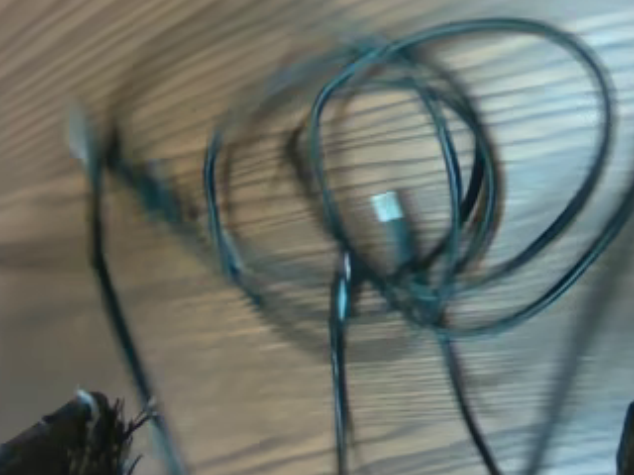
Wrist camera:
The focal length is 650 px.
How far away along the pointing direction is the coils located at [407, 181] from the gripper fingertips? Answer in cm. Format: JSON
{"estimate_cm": 20.4}
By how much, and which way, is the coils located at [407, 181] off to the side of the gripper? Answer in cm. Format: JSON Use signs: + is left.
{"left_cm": -1.1}
